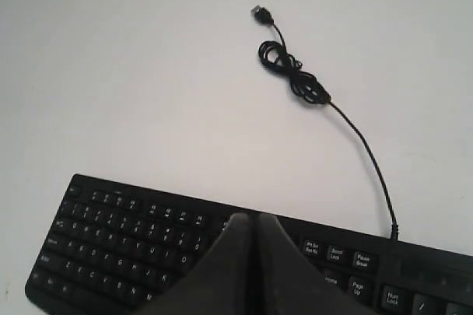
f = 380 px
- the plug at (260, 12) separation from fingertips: 40.6 centimeters
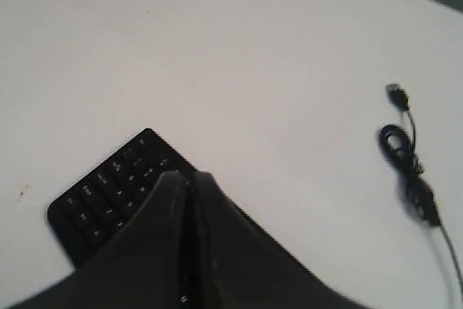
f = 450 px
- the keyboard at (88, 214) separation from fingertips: 35.7 centimeters
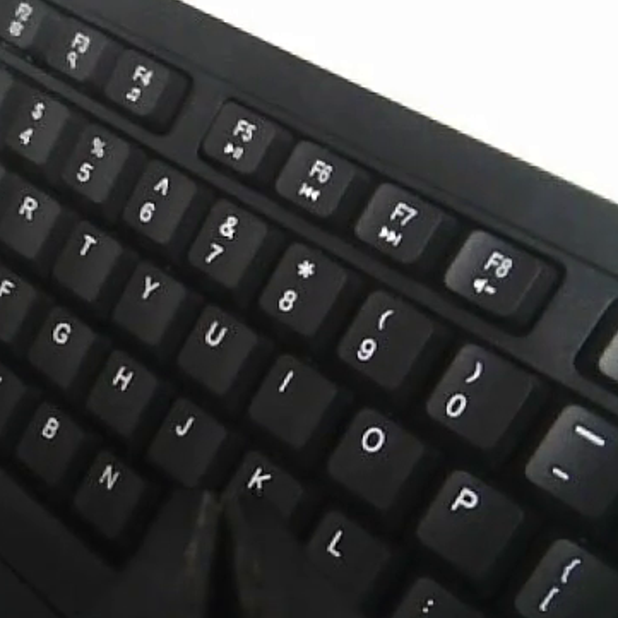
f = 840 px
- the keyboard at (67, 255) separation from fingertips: 9.4 centimeters
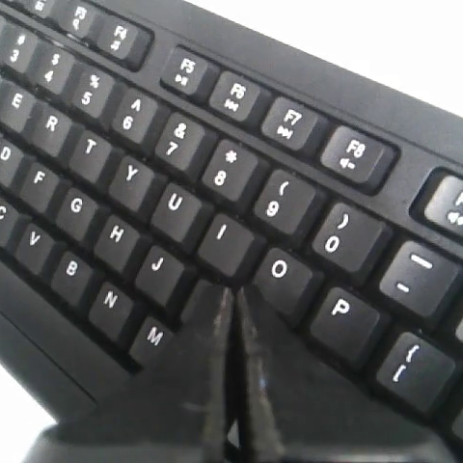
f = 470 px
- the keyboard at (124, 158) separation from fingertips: 7.0 centimeters
